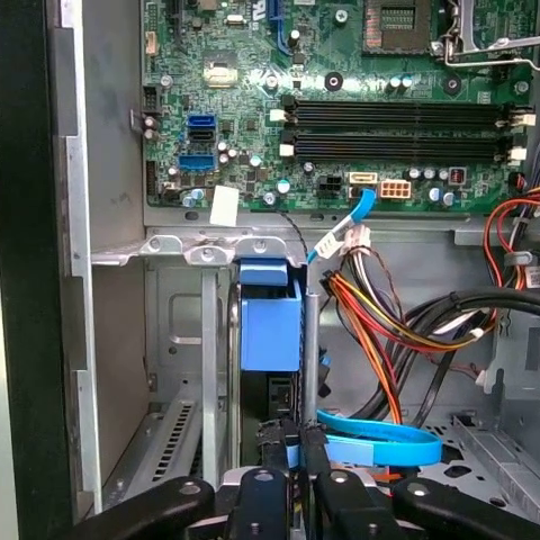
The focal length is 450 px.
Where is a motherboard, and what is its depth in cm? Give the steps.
Location: (299, 104)
Endpoints: (142, 103), (528, 107)
Apparent size = √((528 − 142)² + (107 − 103)²) = 386 px
Real size ≈ 23.8 cm
Distance from the camera = focal length × real size / apparent size = 450 × 23.8 / 386 = 27.7 cm
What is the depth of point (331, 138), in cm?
27.8
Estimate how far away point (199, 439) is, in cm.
25.8
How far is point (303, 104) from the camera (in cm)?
27.5
